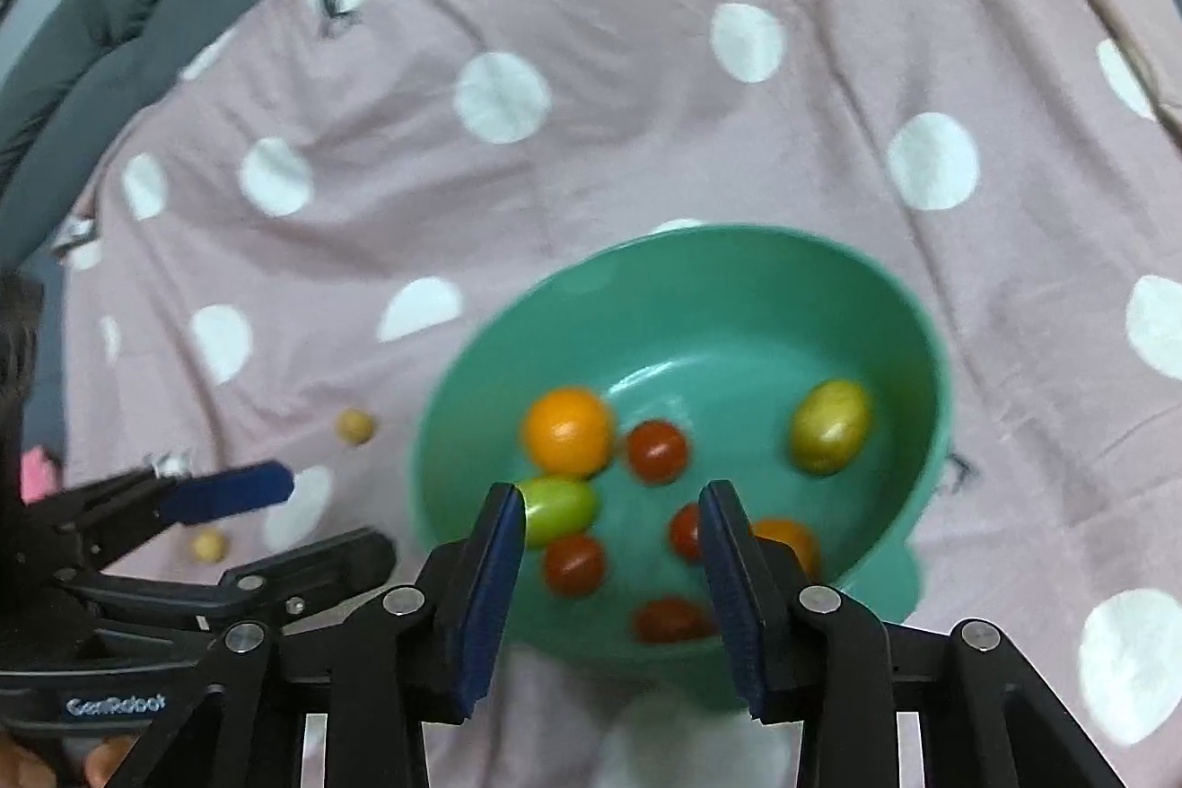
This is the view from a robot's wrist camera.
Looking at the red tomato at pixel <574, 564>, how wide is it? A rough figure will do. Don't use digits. Three centimetres.
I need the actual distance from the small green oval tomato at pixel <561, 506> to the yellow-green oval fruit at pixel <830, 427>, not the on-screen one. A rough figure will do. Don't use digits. Twelve centimetres.
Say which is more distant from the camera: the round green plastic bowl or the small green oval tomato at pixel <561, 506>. The small green oval tomato.
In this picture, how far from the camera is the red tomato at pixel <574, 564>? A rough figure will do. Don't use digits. Twenty-one centimetres.
